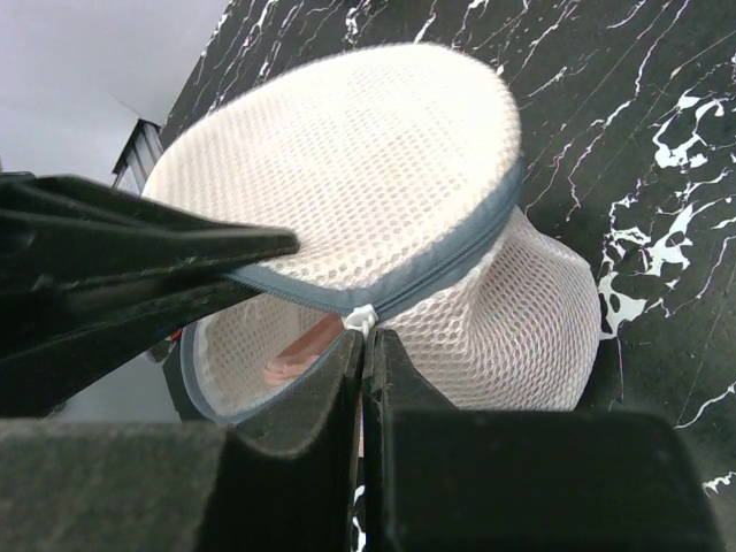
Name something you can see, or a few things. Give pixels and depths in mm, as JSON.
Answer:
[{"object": "lid", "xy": [354, 173], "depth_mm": 184}]

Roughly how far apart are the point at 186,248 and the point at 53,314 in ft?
0.114

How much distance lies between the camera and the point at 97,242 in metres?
0.122

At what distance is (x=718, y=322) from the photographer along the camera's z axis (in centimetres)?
22.2

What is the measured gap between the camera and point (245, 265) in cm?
15.2

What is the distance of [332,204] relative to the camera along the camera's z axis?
0.176m

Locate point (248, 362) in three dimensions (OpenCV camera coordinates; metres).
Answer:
(-0.053, 0.039, 0.225)

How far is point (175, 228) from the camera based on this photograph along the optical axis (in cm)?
15.6

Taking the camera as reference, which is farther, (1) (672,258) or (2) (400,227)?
(1) (672,258)

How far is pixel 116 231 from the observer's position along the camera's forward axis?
0.125 m

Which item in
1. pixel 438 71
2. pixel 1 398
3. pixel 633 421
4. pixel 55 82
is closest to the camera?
pixel 633 421

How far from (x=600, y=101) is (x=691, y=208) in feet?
0.276

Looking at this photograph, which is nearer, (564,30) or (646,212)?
(646,212)

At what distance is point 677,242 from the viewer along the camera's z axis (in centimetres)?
24.0

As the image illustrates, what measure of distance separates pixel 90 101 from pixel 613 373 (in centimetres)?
72.5

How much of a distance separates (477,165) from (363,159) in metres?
0.043

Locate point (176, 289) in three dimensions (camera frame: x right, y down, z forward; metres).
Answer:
(-0.053, 0.004, 0.142)

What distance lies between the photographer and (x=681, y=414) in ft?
0.737
